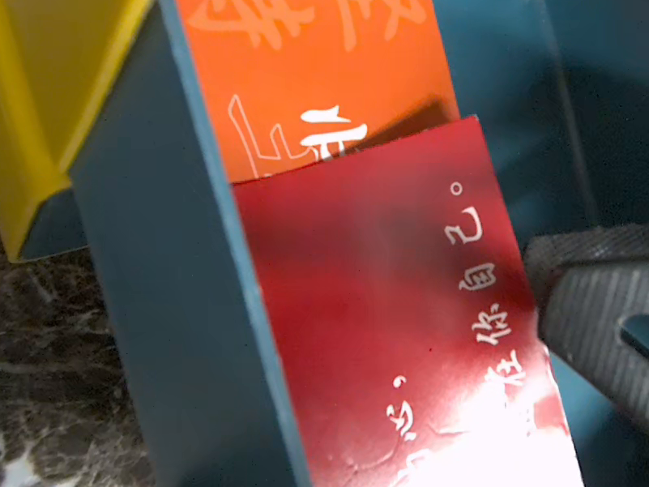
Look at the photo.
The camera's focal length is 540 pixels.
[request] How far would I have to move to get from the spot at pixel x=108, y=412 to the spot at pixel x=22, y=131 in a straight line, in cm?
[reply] 9.6
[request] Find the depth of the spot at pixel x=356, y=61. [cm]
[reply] 12.6
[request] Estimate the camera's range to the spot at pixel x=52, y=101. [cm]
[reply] 10.0
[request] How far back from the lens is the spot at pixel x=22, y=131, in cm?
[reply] 11.2
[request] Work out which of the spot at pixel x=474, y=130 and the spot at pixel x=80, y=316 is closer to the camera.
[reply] spot at pixel x=474, y=130
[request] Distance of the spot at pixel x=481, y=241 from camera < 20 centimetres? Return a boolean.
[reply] True
